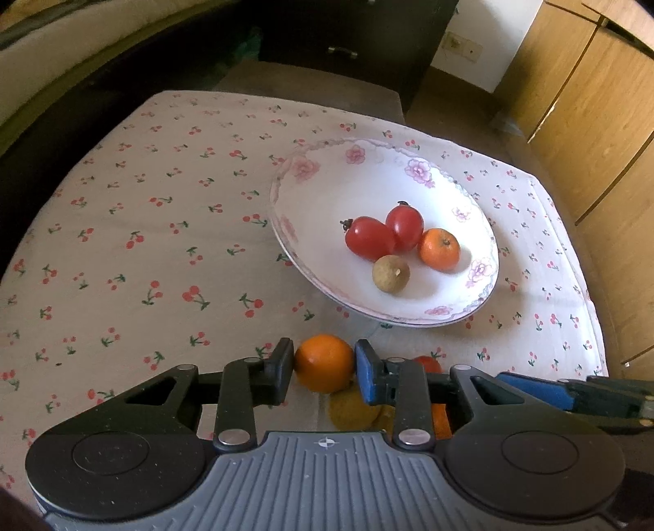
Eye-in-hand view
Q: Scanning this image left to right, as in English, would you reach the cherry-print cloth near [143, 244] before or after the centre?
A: Before
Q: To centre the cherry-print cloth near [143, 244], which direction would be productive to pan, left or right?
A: Left
